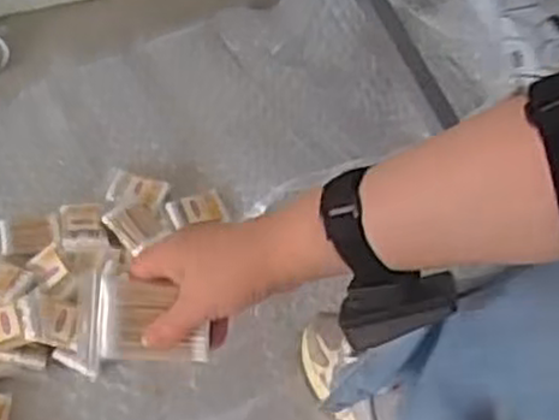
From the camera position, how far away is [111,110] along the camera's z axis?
3.897 ft

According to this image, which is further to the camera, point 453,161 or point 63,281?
point 63,281

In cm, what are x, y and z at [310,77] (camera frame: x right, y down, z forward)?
(4.4, -18.7, 123.4)

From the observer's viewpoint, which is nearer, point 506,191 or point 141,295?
point 506,191

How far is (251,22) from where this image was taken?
1237mm

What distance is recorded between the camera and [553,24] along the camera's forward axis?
71.1 centimetres

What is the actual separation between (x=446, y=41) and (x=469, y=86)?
75mm

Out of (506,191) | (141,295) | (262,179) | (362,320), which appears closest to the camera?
(506,191)

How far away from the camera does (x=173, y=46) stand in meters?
1.234

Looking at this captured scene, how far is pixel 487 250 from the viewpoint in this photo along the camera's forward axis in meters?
0.487

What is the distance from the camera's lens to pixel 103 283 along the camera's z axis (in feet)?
1.943

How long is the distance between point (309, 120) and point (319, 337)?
0.341m

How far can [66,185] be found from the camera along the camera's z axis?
1.126 metres

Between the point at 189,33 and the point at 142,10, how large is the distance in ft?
0.404

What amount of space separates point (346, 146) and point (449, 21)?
26.9 centimetres

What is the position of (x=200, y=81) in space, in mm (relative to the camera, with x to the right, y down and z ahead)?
(-112, -181, 1214)

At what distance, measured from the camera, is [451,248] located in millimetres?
492

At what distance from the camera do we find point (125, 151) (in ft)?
3.791

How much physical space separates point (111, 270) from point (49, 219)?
0.367 ft

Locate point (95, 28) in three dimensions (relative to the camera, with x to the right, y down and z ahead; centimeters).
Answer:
(-27.8, -27.5, 129.0)

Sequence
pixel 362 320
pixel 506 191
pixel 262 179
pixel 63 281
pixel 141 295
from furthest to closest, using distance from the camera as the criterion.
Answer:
pixel 262 179 > pixel 63 281 > pixel 141 295 > pixel 362 320 > pixel 506 191

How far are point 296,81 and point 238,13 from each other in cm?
12.9

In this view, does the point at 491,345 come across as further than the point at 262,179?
No
